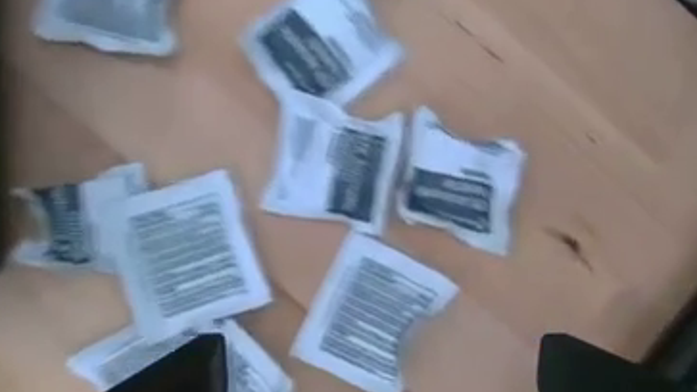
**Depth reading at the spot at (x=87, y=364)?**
approximately 23.8 centimetres

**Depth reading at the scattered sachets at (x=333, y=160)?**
approximately 25.3 centimetres

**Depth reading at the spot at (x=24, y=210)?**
approximately 23.7 centimetres

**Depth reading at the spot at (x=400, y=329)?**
approximately 25.1 centimetres

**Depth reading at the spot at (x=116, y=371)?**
approximately 23.8 centimetres

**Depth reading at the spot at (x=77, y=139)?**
approximately 24.7 centimetres

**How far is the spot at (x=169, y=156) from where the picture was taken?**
approximately 25.0 centimetres

